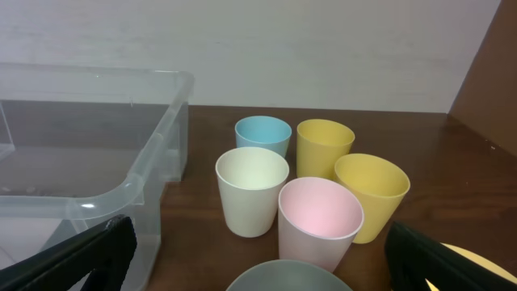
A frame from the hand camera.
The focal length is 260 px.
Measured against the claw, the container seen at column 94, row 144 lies left.
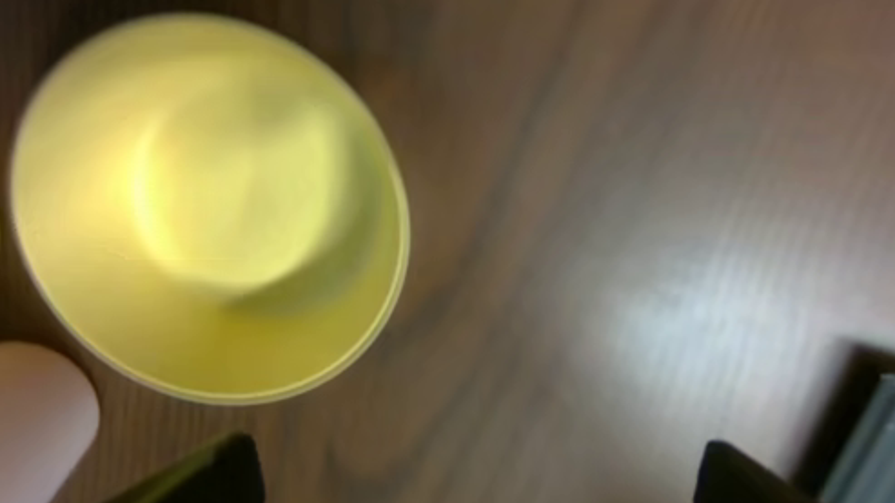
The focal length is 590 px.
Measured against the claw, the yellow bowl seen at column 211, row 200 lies left.
